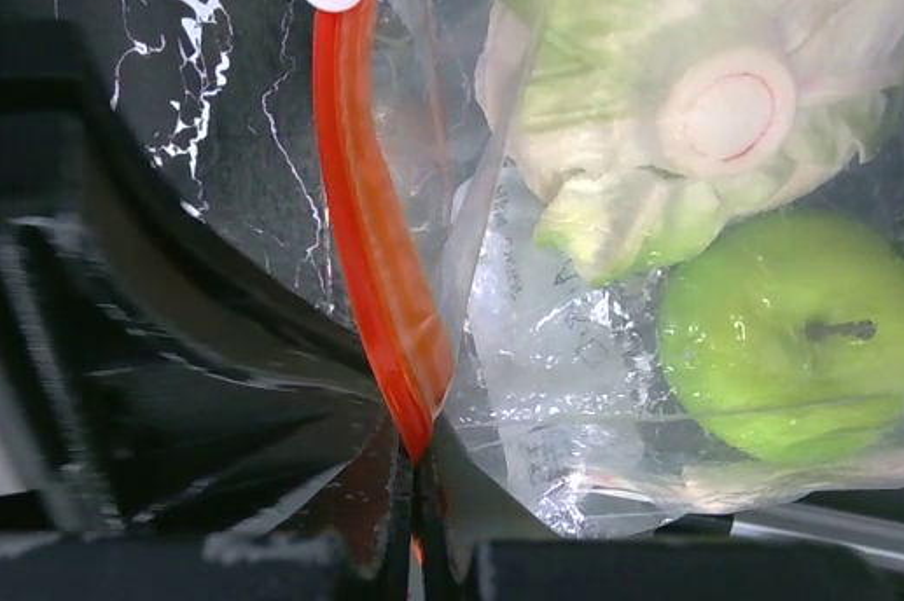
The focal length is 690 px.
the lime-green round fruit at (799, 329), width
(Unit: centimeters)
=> 8 cm wide.
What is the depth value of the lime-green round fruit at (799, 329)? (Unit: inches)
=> I'd estimate 8 in.
